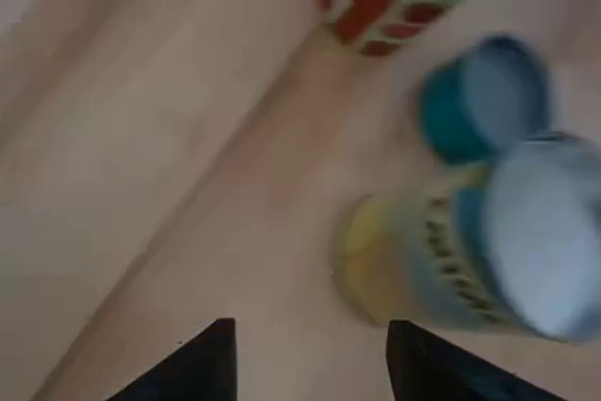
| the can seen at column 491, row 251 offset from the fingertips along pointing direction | 1.4 inches |
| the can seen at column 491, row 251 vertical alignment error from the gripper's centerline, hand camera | Up: 0.4 inches |
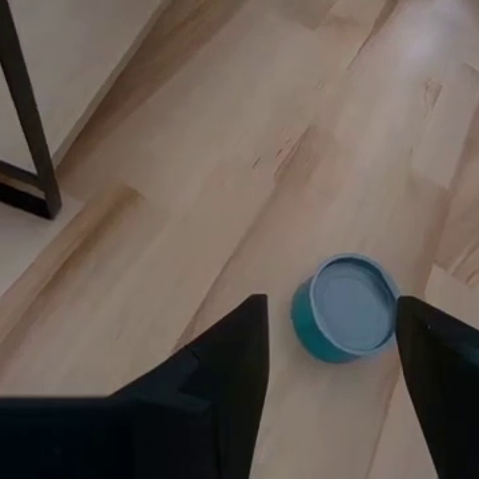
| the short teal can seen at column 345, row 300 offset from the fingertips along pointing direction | 5.9 inches |
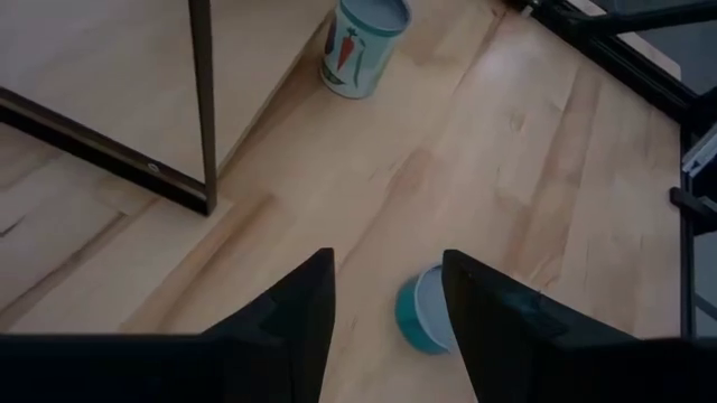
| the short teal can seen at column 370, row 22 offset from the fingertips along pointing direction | 9.5 inches |
